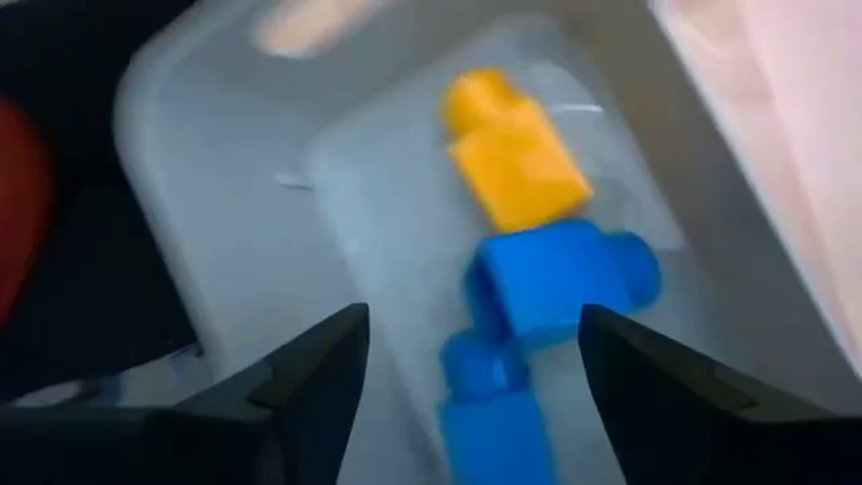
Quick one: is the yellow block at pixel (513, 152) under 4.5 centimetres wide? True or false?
True.

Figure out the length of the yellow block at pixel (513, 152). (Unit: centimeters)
5.8

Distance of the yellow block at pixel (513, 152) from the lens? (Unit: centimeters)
13.7

